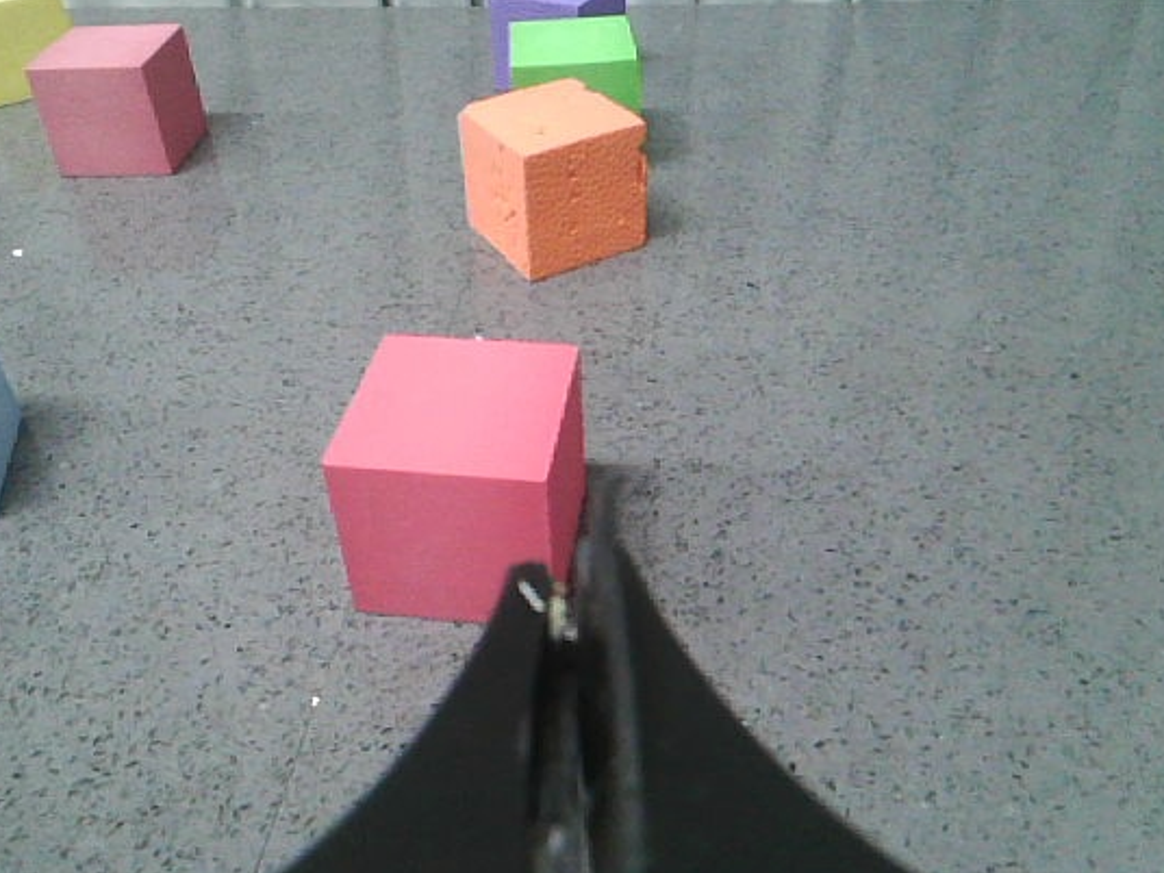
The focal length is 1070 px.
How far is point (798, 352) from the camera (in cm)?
41.3
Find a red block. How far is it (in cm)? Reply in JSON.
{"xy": [457, 450], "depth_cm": 28.6}
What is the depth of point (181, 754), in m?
0.284
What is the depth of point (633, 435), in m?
0.378
